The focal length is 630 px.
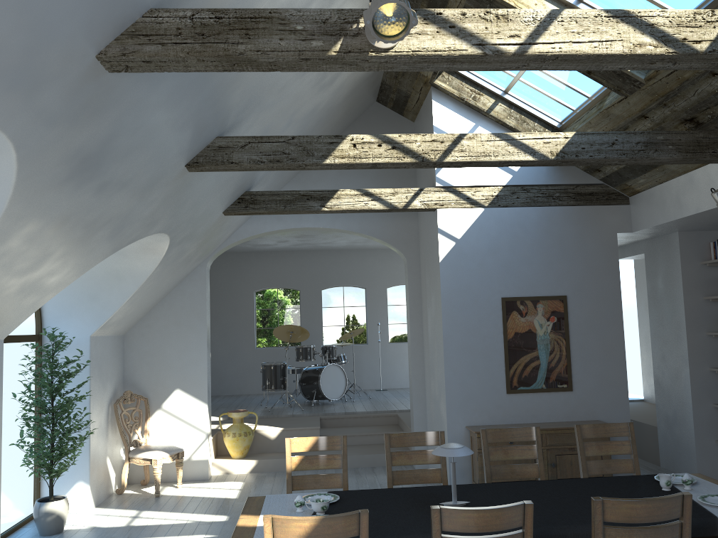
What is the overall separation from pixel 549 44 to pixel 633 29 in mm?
433

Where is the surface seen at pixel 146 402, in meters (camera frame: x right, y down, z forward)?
(-2.61, 1.64, 7.74)

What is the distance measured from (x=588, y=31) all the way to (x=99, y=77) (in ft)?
7.84

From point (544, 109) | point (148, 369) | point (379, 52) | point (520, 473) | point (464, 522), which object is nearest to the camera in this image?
point (464, 522)

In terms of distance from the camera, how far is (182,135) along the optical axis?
437 centimetres

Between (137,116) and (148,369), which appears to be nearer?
(137,116)

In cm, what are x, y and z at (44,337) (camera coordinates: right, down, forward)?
(-332, 73, 666)

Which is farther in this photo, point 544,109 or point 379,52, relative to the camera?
point 544,109

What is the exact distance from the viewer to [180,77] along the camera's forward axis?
3689 mm

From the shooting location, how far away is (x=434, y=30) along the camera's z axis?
3.02 metres

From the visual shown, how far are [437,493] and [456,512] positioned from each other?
4.16ft

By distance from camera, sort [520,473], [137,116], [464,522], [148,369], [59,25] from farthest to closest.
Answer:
[148,369]
[520,473]
[137,116]
[464,522]
[59,25]

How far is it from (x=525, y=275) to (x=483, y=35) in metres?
4.30

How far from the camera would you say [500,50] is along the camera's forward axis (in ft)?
9.95

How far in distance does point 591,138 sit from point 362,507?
11.1 ft

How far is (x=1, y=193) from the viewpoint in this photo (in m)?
3.27

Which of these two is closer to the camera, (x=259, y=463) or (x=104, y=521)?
(x=104, y=521)

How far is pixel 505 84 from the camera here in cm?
686

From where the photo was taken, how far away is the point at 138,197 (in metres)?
4.67

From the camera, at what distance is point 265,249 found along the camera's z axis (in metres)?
12.9

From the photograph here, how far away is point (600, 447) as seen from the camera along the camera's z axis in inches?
192

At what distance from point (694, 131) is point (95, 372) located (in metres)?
6.26

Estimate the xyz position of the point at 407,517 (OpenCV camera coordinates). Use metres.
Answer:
(0.27, 1.39, 3.53)
